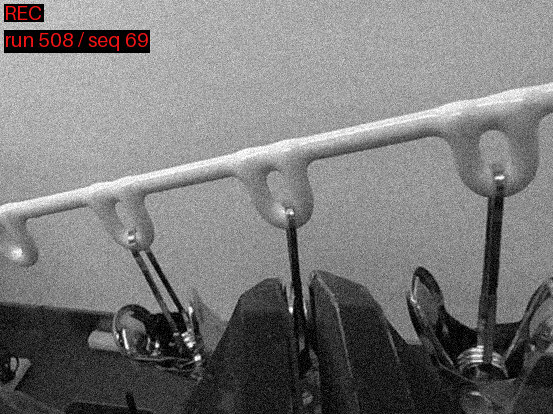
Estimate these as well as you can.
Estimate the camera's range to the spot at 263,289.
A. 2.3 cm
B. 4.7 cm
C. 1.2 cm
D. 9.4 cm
D. 9.4 cm
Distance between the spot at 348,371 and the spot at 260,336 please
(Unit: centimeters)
1.4 cm.
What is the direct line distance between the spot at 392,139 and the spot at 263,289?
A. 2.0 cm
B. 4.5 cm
B. 4.5 cm
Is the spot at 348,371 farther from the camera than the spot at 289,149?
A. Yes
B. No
B. No
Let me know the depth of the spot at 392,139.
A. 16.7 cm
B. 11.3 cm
B. 11.3 cm
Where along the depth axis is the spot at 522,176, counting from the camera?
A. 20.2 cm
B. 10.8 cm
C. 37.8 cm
B. 10.8 cm
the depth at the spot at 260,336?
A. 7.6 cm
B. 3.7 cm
A. 7.6 cm
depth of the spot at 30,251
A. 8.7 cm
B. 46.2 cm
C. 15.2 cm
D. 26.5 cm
C. 15.2 cm
